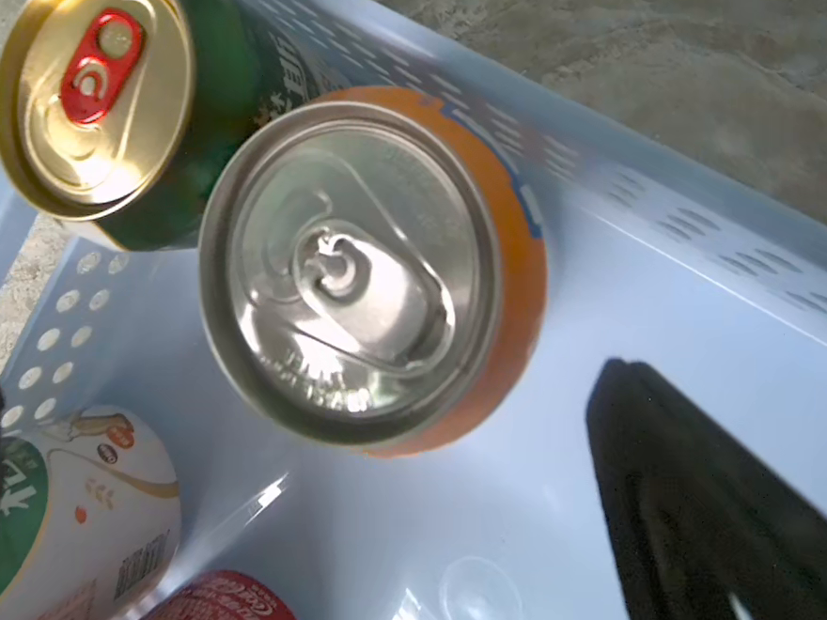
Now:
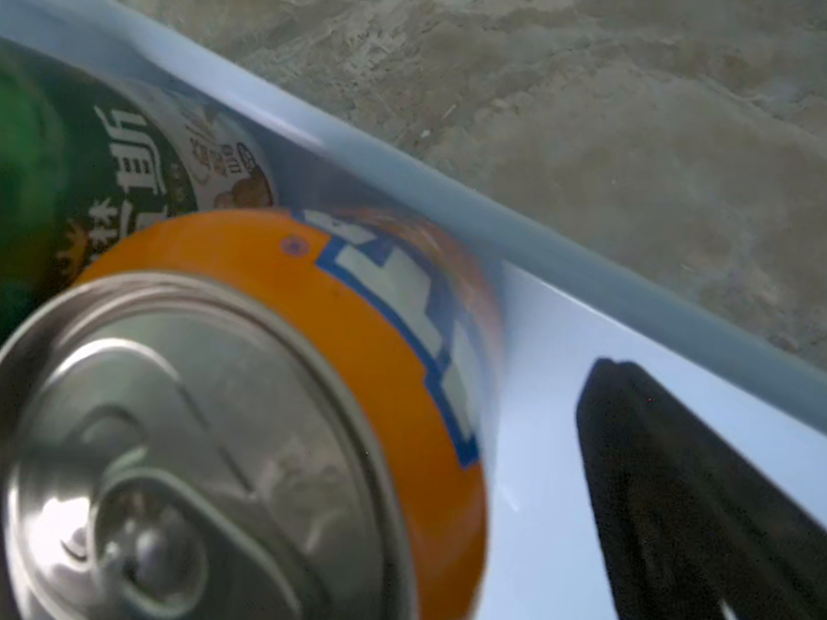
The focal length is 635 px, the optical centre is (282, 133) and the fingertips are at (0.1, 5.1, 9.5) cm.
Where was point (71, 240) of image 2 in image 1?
[261, 113]
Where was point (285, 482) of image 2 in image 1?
[422, 231]
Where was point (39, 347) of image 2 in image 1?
[262, 150]
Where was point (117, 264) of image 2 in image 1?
[310, 105]
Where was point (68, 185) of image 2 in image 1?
[259, 79]
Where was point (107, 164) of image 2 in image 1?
[279, 71]
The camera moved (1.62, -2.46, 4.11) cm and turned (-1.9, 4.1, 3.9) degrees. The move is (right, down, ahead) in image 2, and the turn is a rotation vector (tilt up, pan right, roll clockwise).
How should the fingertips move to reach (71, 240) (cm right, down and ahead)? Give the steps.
Match in image 1: (261, 113)
Lens distortion: small
With the camera's turn undone = (261, 113) rotated by (1.9, -4.1, -3.9) degrees = (213, 95)
Disparity in y = 95 - 240 = -145 px
Pixels from centre = 95 - 133 = -38 px
Depth = (focal length * move down - pixels from centre * move ahead) / disparity = (635 * (-2.46) - (-38) * 4.11) / (-145) = (-1562.1 - (-156.18)) / (-145) = -1405.92 / (-145) = 9.7 cm
Right of the camera = (x - centre x) * depth / focal length = (71 - 282) * 9.7 / 635 = -3.2 cm
Down from the camera = (y - centre y) * depth / focal length = (240 - 133) * 9.7 / 635 = 1.6 cm
Offset = (right, down, depth) - fingertips = (-3.2, 1.6, 9.7) - (0.1, 5.1, 9.5) = (-3.3, -3.5, 0.2) cm
Would closing now pinch that exact spot? no
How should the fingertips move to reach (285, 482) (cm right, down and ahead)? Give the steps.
Match in image 1: (422, 231)
Lens distortion: small
With the camera's turn undone = (422, 231) rotated by (1.9, -4.1, -3.9) degrees = (380, 200)
Disparity in y = 200 - 482 = -282 px
Pixels from centre = 200 - 133 = 67 px
Depth = (focal length * move down - pixels from centre * move ahead) / disparity = (635 * (-2.46) - 67 * 4.11) / (-282) = (-1562.1 - 275.37) / (-282) = -1837.47 / (-282) = 6.5 cm
Right of the camera: about 0.0 cm
Down from the camera: about 3.3 cm
Offset = (right, down, depth) - fingertips = (0.0, 3.3, 6.5) - (0.1, 5.1, 9.5) = (-0.1, -1.8, -3.0) cm
Would closing now pinch that exact spot? no
